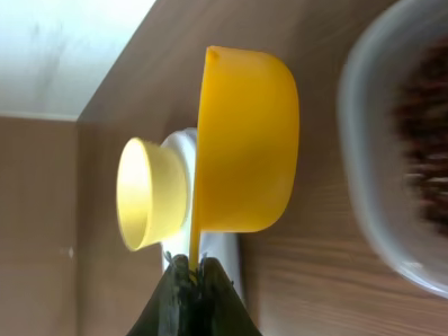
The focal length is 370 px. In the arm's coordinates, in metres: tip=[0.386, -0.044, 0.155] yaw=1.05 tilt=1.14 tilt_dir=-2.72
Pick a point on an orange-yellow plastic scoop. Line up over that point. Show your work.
Orange-yellow plastic scoop: at (247, 142)
Going straight down, the gripper lands at: (412, 247)
Gap right in the picture ≈ 0.004 m
Gap up in the picture ≈ 0.035 m
Picture right, in the arm's axes = (cos(yaw), sin(yaw)) = (cos(1.05), sin(1.05)) = (0.498, 0.867)
Picture up, in the arm's axes = (-sin(yaw), cos(yaw)) = (-0.867, 0.498)
Move = gap right · picture right + gap up · picture up = 0.004 · (0.498, 0.867) + 0.035 · (-0.867, 0.498) = (-0.028, 0.021) m
Target = tip + move = (0.386, -0.044) + (-0.028, 0.021) = (0.358, -0.023) m
Distance to move = √((-0.028)² + 0.021²) = 0.035 m
Lined up before moving (within 0.02 m)? 0.035 ≥ 0.02, so no
